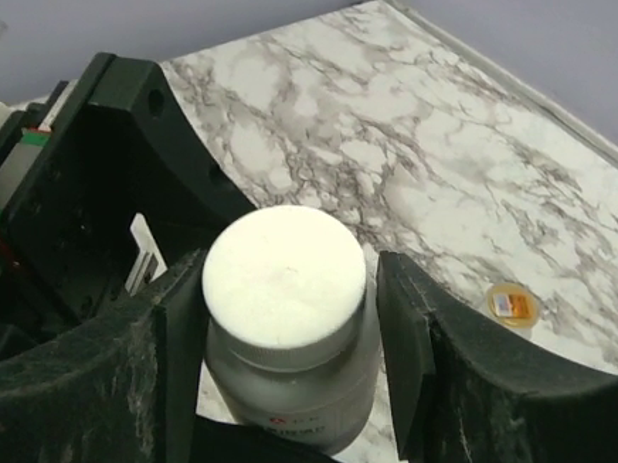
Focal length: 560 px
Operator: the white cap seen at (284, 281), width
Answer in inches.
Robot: 1.5 inches
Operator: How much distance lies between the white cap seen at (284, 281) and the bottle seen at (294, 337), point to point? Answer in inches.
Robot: 0.6 inches
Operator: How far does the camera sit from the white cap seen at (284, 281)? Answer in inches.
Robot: 5.1 inches
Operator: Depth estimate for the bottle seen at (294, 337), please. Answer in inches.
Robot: 4.7 inches
